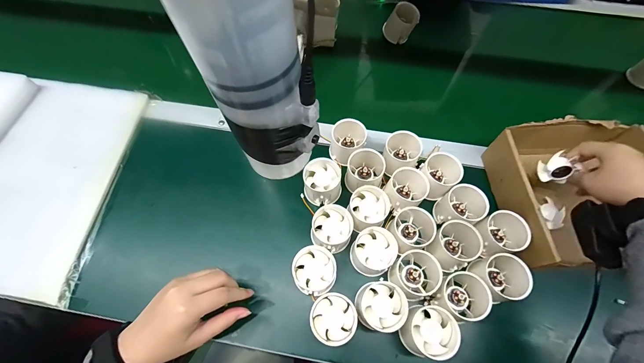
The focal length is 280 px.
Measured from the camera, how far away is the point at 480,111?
0.866 meters

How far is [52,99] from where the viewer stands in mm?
485

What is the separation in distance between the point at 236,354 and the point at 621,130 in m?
0.699

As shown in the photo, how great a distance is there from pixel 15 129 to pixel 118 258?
29.5 centimetres

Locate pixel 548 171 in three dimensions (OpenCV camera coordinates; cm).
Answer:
(29.2, -1.3, 36.5)

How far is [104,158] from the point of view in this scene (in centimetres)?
44.6

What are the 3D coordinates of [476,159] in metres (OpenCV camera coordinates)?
(0.247, -0.035, 0.453)

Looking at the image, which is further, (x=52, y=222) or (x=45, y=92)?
(x=45, y=92)

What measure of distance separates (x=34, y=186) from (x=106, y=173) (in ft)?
0.283

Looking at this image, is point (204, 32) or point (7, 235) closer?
point (204, 32)

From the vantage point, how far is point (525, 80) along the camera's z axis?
0.789 metres

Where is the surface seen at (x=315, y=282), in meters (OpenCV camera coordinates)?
(-0.008, 0.123, 0.344)

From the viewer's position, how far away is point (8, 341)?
525 millimetres

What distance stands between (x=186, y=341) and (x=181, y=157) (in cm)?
26.7

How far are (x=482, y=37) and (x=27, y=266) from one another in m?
1.036

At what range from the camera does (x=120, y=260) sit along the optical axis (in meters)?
0.395

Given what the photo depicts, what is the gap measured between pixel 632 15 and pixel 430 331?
853 mm

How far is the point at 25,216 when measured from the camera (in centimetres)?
39.3

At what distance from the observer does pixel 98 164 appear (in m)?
0.442

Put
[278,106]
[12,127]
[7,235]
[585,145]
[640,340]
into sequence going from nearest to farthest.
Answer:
[278,106] < [640,340] < [585,145] < [7,235] < [12,127]

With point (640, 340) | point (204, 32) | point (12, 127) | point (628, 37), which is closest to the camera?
point (204, 32)

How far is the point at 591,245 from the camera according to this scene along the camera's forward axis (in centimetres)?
28.6
